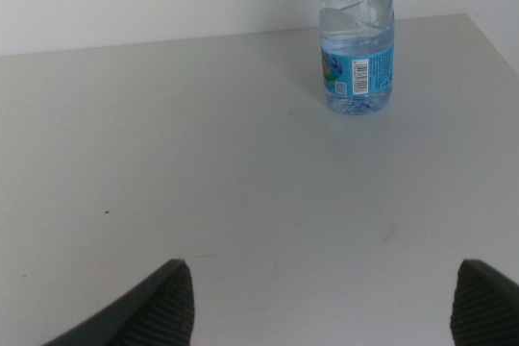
How far should you strafe to line up with the bottle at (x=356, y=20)?

Right: 3.7 cm.

how far in front of the tool tip is the bottle, along the approach

Approximately 28.1 cm.

From the gripper's perspective, how far above or below its aim is the bottle?

Up: 6.4 cm.

